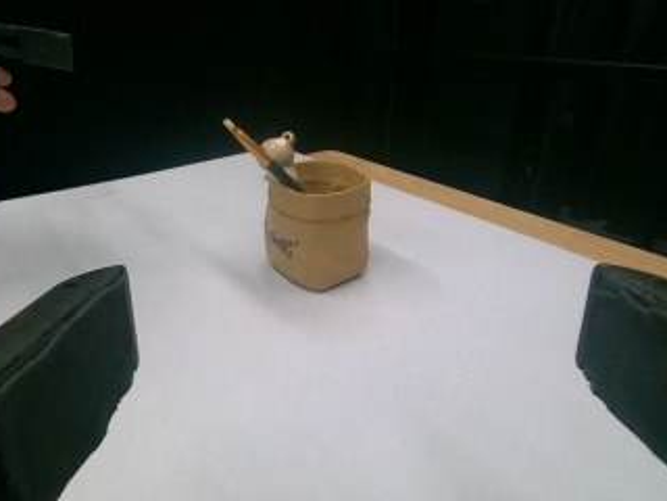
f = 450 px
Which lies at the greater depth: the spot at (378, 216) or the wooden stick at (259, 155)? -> the spot at (378, 216)
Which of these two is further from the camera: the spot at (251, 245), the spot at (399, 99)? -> the spot at (399, 99)
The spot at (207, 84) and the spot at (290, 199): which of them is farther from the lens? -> the spot at (207, 84)
